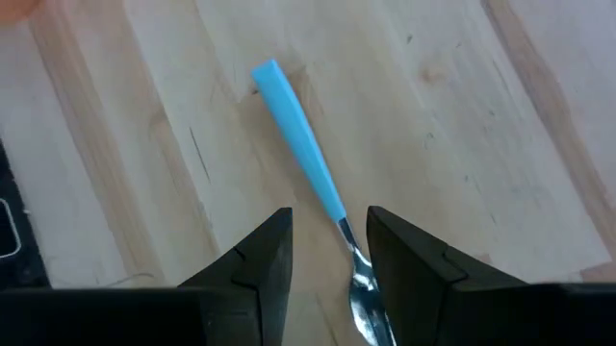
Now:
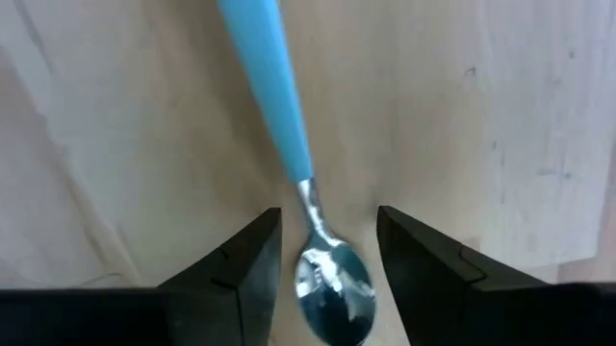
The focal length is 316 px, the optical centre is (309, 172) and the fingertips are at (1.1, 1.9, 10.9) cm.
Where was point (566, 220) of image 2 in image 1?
[560, 229]
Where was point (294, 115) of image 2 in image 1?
[321, 168]
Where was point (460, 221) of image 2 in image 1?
[468, 241]
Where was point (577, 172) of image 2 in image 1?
[542, 184]
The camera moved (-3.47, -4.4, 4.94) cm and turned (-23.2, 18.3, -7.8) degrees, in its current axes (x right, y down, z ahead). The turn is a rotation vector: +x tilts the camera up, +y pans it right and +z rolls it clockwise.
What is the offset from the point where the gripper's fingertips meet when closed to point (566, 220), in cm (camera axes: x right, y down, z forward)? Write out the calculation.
Match in image 1: (560, 229)
Lens distortion: small
Without the rotation = (560, 229) rotated by (23.2, -18.3, 7.8) degrees = (424, 122)
Shift in x = 424 − 566 = -142 px
Pixels from centre = 424 − 309 = 115 px
Depth = (focal length × move right − pixels from centre × move ahead) / shift = (316 × (-3.47) − 115 × 4.94) / (-142) = (-1096.52 − 568.1) / (-142) = -1664.62 / (-142) = 11.7 cm
Right of the camera = (x − centre x) × depth / focal length = (566 − 309) × 11.7 / 316 = 9.5 cm
Down from the camera = (y − centre y) × depth / focal length = (220 − 172) × 11.7 / 316 = 1.8 cm
From the fingertips = (right, down, depth) − fingertips = (9.5, 1.8, 11.7) − (1.1, 1.9, 10.9) = (8.4, -0.1, 0.8) cm
Would closing now pinch that exact spot? no
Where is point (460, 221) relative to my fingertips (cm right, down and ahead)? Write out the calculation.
Match in image 1: (468, 241)
Lens distortion: small
Without the rotation = (468, 241) rotated by (23.2, -18.3, 7.8) degrees = (353, 123)
Shift in x = 353 − 460 = -107 px
Pixels from centre = 353 − 309 = 44 px
Depth = (focal length × move right − pixels from centre × move ahead) / shift = (316 × (-3.47) − 44 × 4.94) / (-107) = (-1096.52 − 217.36) / (-107) = -1313.88 / (-107) = 12.3 cm
Right of the camera = (x − centre x) × depth / focal length = (460 − 309) × 12.3 / 316 = 5.9 cm
Down from the camera = (y − centre y) × depth / focal length = (221 − 172) × 12.3 / 316 = 1.9 cm
From the fingertips = (right, down, depth) − fingertips = (5.9, 1.9, 12.3) − (1.1, 1.9, 10.9) = (4.8, 0.0, 1.4) cm
Would closing now pinch that exact spot? maybe
